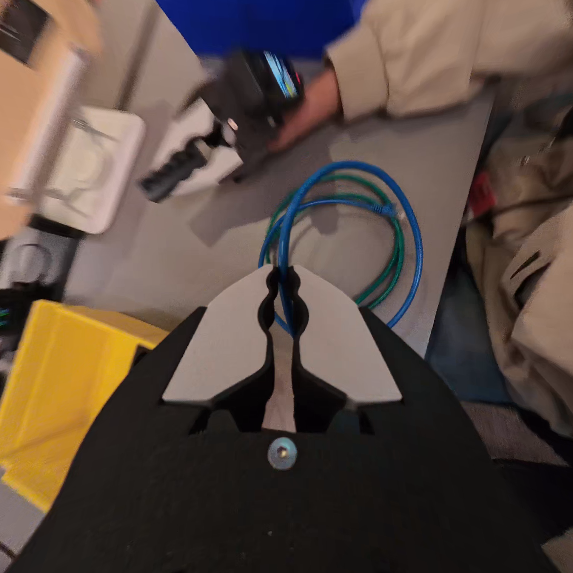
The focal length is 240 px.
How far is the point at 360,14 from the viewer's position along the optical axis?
30.2cm

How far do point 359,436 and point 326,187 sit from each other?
13.18 inches

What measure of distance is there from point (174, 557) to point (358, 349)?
61mm

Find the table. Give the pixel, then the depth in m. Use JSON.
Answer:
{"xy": [155, 248], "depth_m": 0.395}

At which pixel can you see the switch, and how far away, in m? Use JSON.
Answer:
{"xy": [13, 312], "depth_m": 0.395}

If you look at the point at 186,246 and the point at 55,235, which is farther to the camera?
the point at 55,235

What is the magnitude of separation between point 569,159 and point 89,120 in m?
0.74

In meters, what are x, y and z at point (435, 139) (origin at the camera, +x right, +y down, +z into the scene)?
(0.191, -0.189, 0.308)

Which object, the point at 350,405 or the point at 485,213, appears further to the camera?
the point at 485,213

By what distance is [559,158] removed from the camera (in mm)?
277

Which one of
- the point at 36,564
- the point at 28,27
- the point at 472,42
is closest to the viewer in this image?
the point at 36,564

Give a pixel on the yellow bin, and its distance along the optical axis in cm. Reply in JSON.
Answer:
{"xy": [62, 387], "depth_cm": 34.7}

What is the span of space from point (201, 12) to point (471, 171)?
42.6cm

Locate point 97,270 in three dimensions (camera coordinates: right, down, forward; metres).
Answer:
(-0.329, -0.028, 0.418)

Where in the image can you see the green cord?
[398, 248]

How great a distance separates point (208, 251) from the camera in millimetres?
370

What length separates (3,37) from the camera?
270 mm

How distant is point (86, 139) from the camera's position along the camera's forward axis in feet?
1.48

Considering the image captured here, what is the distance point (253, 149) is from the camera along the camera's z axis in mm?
276

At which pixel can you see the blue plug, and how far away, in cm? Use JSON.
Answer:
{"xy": [384, 208], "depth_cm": 30.0}

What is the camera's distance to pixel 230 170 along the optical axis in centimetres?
28.6

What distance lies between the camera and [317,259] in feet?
1.08
